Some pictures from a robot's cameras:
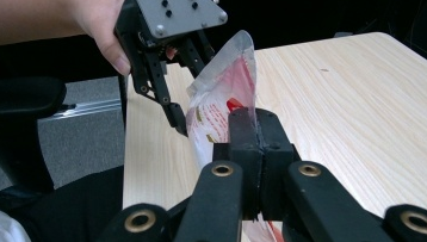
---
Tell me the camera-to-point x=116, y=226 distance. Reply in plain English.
About 5.8 centimeters.
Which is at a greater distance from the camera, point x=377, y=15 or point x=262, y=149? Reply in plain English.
Probably point x=377, y=15.
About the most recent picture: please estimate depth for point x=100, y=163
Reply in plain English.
Somewhere near 113.9 centimeters.
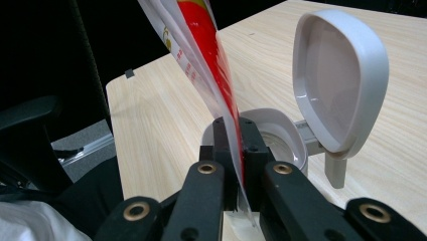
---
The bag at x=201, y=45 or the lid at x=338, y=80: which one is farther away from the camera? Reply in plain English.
The lid, it's more distant.
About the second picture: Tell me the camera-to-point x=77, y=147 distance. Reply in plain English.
The depth is 139.8 centimeters.
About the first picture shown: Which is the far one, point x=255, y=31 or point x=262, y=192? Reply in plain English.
Looks like point x=255, y=31.
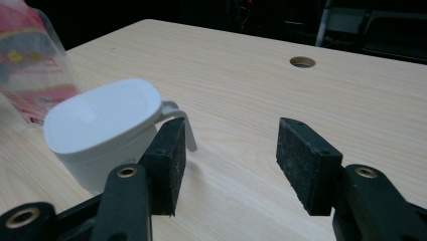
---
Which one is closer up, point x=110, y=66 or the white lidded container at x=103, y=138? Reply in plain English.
Looks like the white lidded container at x=103, y=138.
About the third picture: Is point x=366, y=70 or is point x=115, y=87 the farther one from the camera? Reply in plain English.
I'd go with point x=366, y=70.
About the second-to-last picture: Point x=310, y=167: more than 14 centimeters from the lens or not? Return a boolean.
true
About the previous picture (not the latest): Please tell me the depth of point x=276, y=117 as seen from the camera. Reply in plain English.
I'd say 18.2 centimeters.
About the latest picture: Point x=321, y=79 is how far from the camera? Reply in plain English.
Depth: 38.5 centimeters.
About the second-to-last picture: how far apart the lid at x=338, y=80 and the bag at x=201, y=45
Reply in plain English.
Best guess: 9.0 centimeters.
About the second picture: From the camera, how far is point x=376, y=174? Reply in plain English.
22.2 centimeters or so.
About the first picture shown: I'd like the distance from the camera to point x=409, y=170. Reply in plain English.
Roughly 32.8 centimeters.
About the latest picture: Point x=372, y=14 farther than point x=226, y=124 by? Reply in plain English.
Close to 73.3 centimeters.
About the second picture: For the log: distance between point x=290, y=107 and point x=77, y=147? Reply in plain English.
roughly 147.4 centimeters
